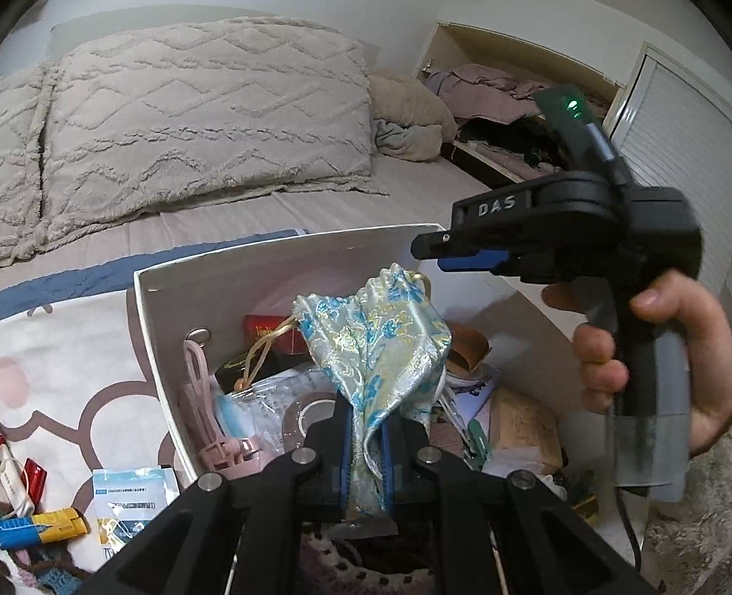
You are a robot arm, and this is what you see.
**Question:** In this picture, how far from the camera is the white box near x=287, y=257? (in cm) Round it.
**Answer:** 20

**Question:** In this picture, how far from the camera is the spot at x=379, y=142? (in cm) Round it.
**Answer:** 82

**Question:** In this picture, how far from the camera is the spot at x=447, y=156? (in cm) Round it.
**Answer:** 108

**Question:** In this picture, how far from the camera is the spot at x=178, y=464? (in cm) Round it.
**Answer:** 15

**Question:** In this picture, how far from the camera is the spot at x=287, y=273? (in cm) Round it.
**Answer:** 21

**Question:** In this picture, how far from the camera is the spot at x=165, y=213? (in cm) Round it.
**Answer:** 37

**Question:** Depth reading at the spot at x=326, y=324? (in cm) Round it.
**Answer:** 14

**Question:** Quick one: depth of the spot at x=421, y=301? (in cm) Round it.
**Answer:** 13

